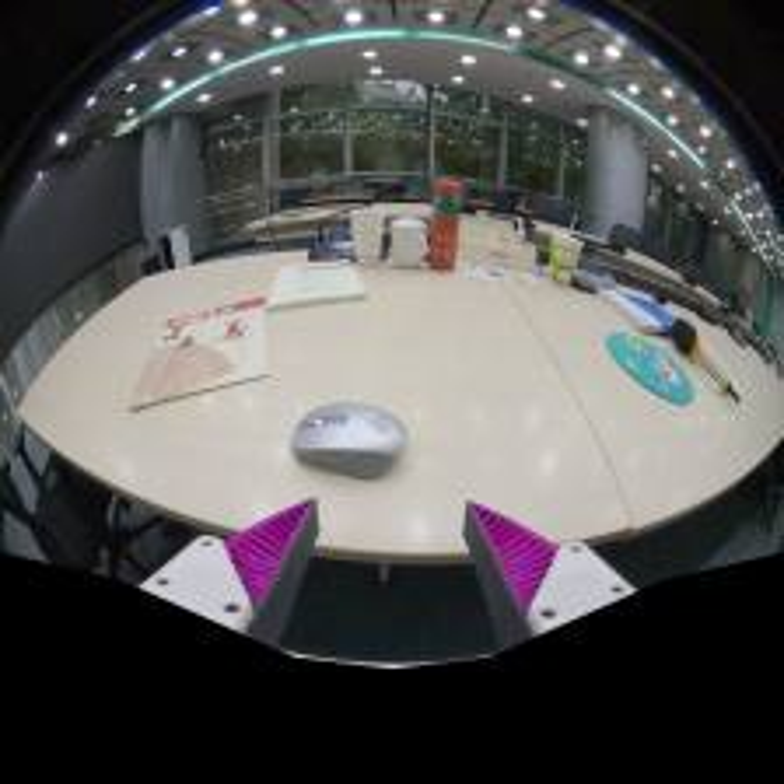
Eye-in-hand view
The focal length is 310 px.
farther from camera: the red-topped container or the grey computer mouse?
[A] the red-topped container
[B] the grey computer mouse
[A]

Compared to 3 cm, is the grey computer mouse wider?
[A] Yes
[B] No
[A]

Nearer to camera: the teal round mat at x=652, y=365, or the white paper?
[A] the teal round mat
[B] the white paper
[A]

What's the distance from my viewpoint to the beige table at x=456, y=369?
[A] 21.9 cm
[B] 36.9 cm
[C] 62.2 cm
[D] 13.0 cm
[B]

